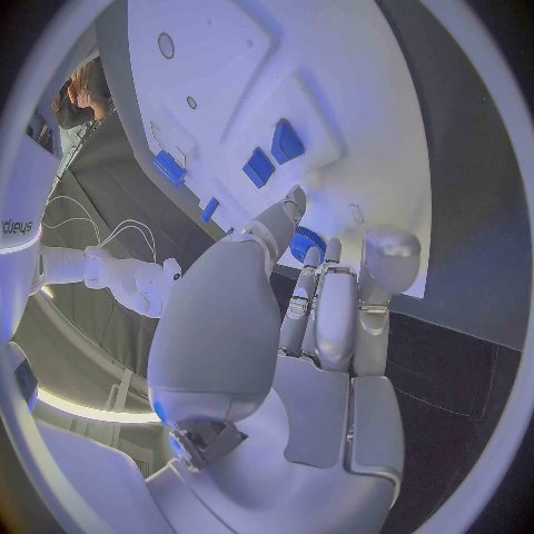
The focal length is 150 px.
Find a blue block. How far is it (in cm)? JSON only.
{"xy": [258, 167], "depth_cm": 11.2}
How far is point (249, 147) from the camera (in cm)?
11.7
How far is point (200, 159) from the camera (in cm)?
18.3
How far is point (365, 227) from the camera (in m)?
0.12
